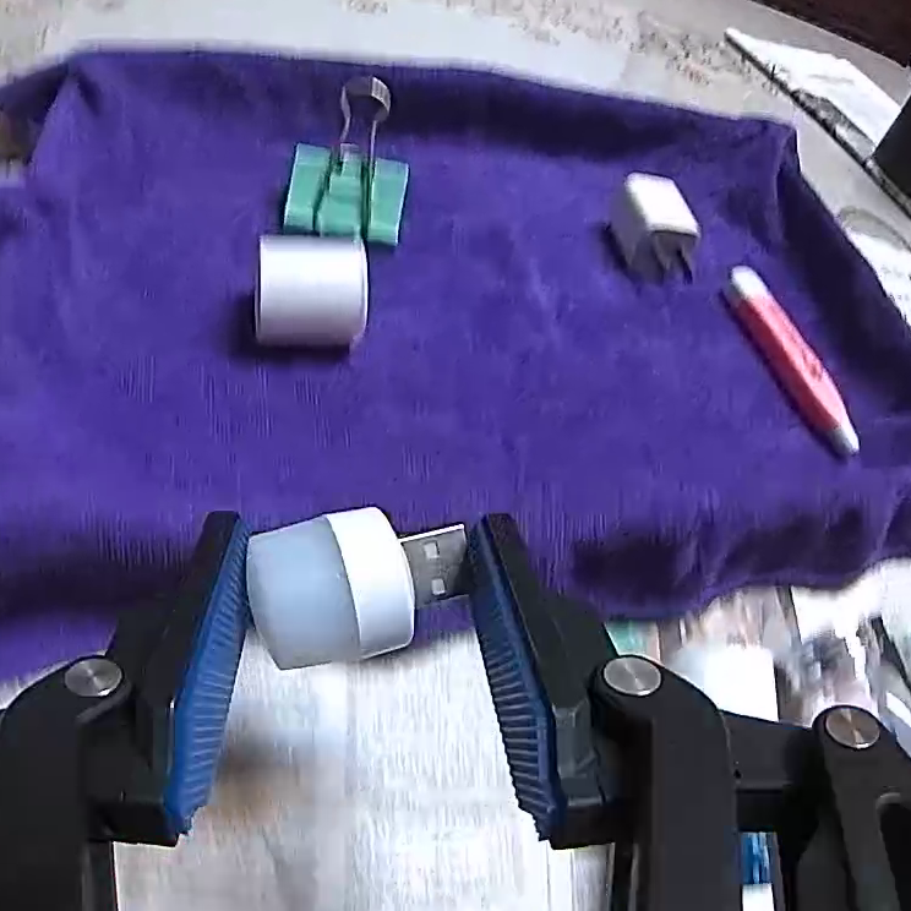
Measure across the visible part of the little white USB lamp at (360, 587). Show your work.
True size ≈ 2.3 cm
Endpoints: (349, 509), (370, 659)
Size in the image = √((370 − 349)² + (659 − 509)²) = 151 px
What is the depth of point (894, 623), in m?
0.200
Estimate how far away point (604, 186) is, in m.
0.319
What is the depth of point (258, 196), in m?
0.273
